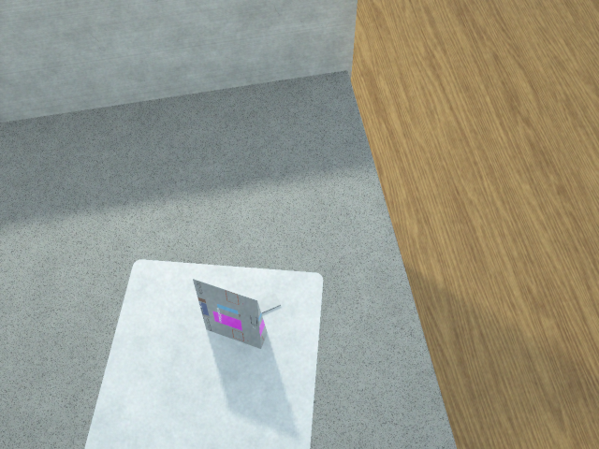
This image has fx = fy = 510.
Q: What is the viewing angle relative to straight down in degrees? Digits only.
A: 28
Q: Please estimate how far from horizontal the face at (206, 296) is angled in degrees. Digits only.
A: 80
